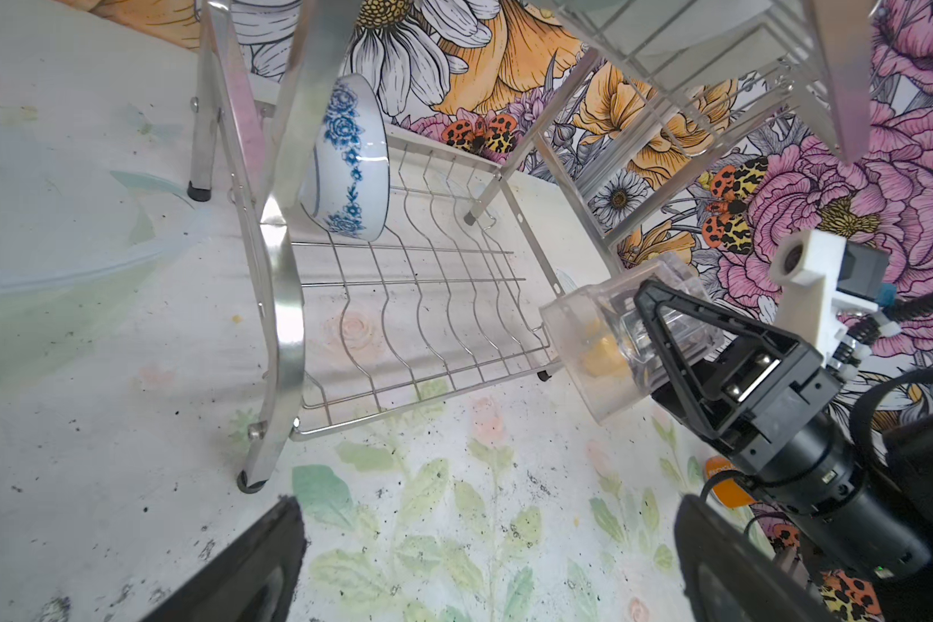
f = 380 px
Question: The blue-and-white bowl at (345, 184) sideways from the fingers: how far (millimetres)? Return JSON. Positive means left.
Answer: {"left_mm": 94}

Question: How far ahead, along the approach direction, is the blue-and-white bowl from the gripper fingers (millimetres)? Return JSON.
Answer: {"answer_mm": 200}

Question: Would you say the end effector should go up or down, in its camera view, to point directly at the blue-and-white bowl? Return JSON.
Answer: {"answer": "up"}

